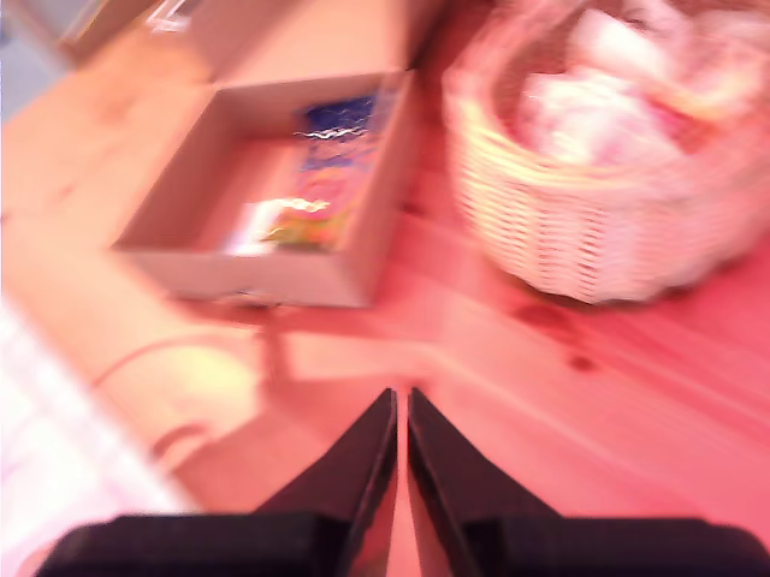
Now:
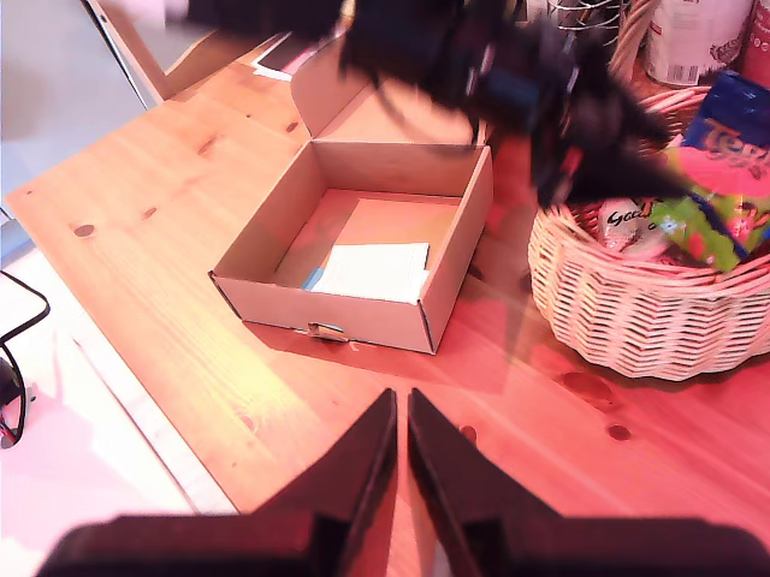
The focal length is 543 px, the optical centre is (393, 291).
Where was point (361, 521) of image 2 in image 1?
on the gripper
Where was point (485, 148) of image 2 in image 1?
[409, 72]
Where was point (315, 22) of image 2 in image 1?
moved
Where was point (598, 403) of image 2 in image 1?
[556, 335]
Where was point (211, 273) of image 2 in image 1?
[114, 247]
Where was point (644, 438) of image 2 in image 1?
[610, 367]
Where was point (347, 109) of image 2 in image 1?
[260, 49]
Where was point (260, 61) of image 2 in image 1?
[172, 15]
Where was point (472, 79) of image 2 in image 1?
moved
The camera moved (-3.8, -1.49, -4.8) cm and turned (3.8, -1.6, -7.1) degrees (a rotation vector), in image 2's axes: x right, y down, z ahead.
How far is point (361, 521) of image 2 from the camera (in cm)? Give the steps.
In image 1: it moves with the camera, so can't triangulate
Depth by eye ≈ 8.0 cm
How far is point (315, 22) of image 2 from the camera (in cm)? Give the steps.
In image 1: it moved, so can't triangulate
Depth by eye ≈ 25.7 cm
